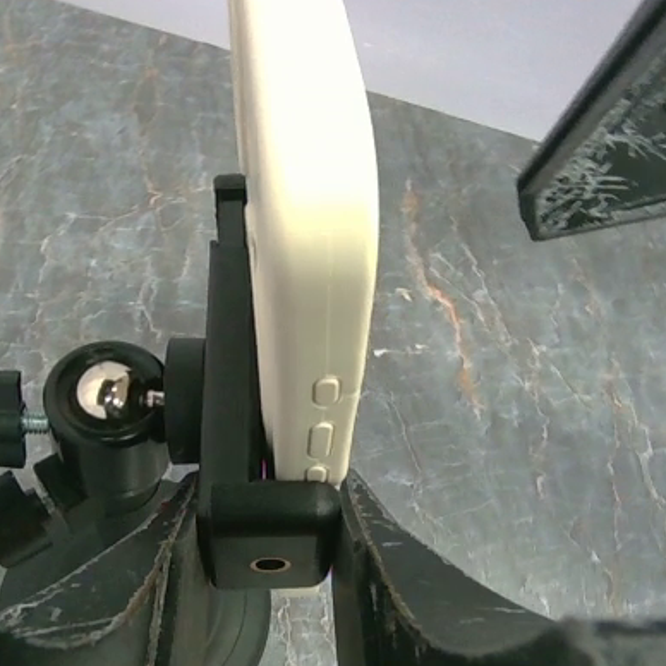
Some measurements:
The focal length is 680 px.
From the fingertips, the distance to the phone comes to nine centimetres.
